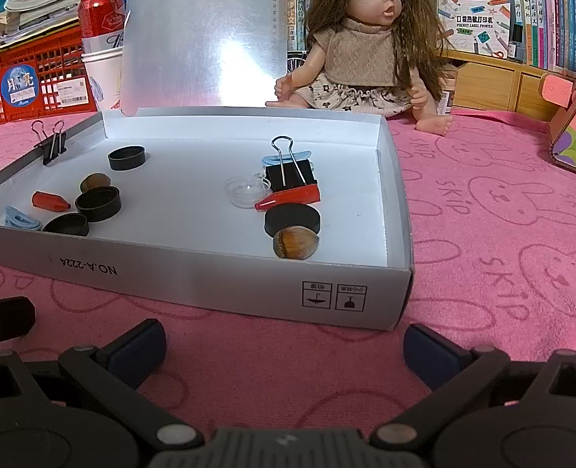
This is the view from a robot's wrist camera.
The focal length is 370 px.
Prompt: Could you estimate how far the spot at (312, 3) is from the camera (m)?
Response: 0.41 meters

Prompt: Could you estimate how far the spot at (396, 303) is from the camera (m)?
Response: 0.15 meters

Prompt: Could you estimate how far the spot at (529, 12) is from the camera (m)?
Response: 0.41 meters

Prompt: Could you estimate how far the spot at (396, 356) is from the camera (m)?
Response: 0.15 meters

